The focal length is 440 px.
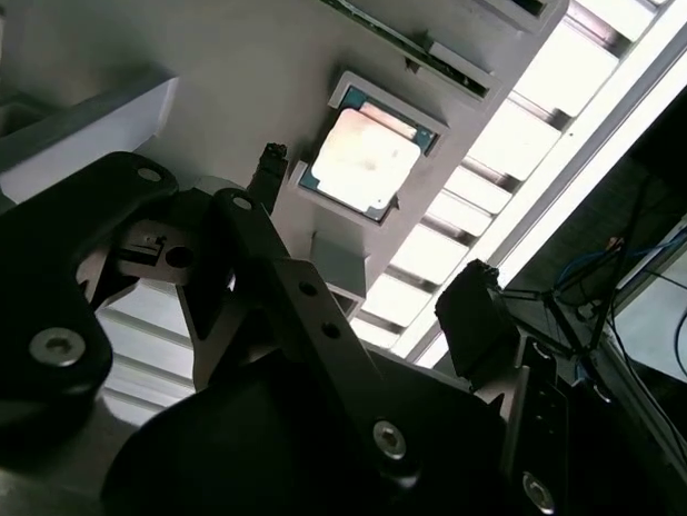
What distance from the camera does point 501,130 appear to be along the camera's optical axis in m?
0.225

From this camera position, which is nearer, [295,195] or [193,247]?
[193,247]

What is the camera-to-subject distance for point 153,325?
301 millimetres

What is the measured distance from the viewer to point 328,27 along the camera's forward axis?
194 mm

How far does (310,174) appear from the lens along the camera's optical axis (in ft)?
0.720

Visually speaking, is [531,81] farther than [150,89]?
Yes

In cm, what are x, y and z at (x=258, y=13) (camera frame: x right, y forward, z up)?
(-3.7, 19.2, 10.7)

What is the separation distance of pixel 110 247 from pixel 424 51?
15.5 cm

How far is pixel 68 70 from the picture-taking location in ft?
0.677

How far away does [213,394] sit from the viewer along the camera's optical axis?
0.220ft

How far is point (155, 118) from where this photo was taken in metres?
0.206

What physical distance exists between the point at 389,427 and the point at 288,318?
0.026 m

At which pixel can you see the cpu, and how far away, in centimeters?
(360, 162), 21.2 centimeters

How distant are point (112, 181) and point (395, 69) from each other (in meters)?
0.151

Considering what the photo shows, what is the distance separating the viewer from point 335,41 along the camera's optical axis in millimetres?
197

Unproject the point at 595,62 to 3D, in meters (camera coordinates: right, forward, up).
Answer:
(0.120, 0.207, 0.093)

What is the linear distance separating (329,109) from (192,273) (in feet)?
0.451

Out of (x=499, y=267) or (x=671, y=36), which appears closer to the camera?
(x=671, y=36)
